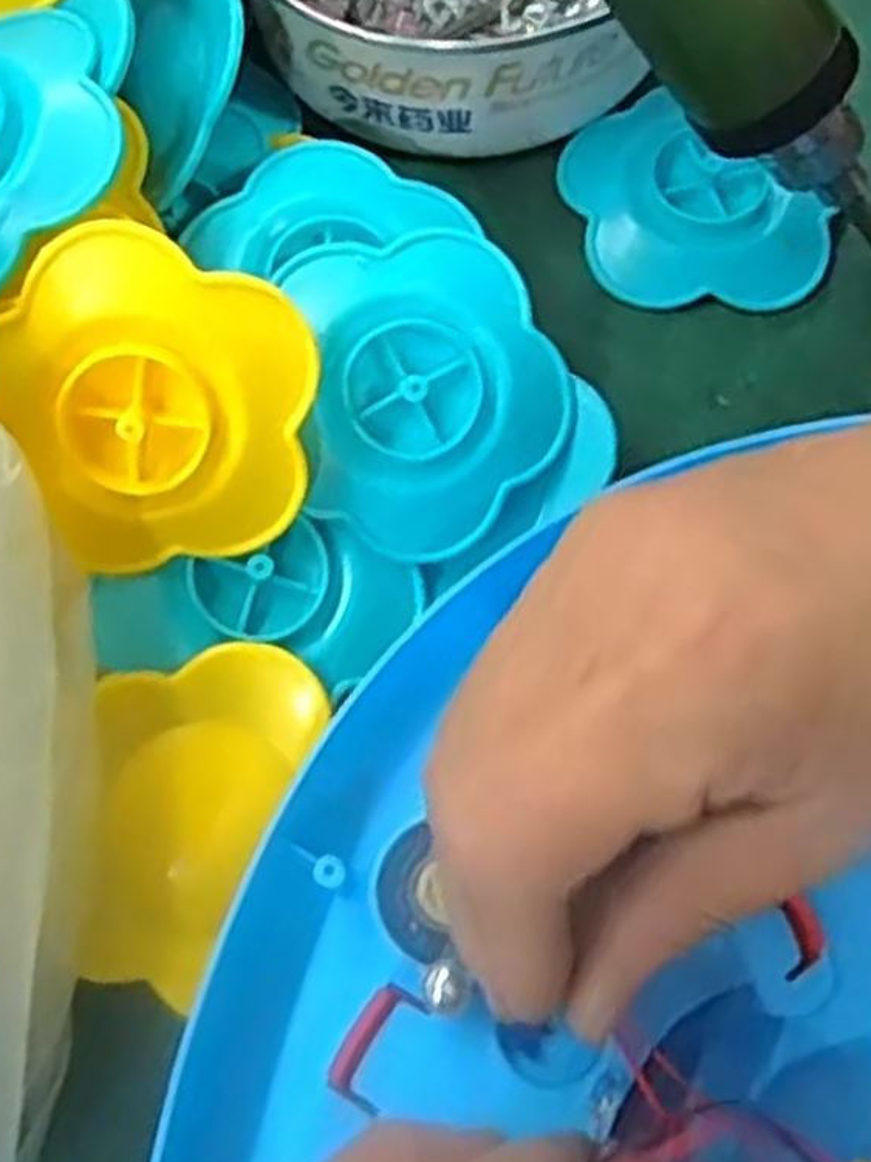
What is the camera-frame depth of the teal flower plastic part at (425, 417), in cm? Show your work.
Opposite edges: (427, 232), (427, 565)
Actual size across the line of sight: about 8.2 cm
Apparent size = 565 - 232 = 333 px
Focal length: about 1200 px
Depth = focal length * actual size / apparent size = 1200 * 8.2 / 333 = 29.5 cm
